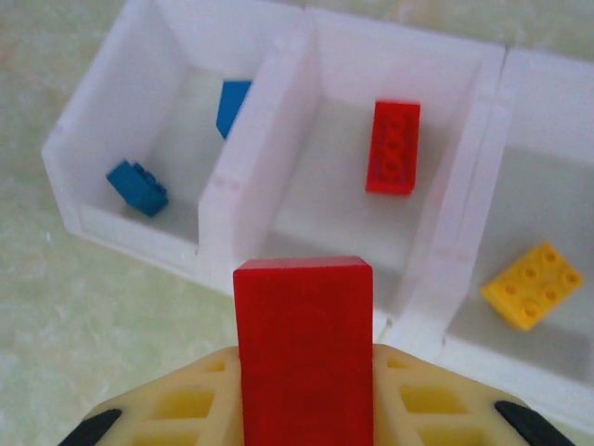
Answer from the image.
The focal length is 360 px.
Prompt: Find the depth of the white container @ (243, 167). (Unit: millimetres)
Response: 199

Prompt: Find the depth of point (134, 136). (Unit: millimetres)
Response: 274

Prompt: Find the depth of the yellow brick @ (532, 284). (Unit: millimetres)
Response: 216

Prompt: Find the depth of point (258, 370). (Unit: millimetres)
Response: 76

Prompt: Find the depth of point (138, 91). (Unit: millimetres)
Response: 266

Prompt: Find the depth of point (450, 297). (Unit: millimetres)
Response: 171

